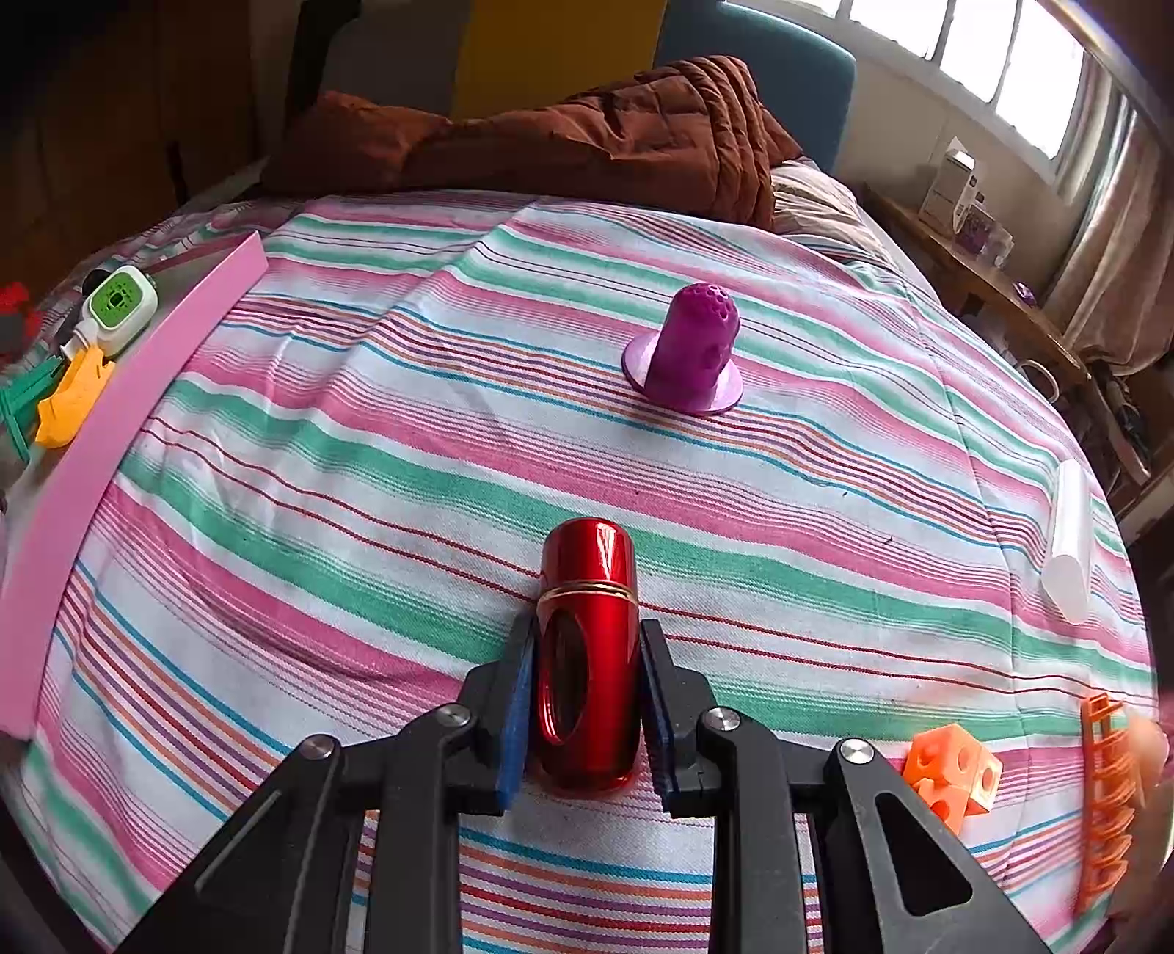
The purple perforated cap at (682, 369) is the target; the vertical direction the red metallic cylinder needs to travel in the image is up.
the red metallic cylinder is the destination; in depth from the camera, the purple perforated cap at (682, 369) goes closer
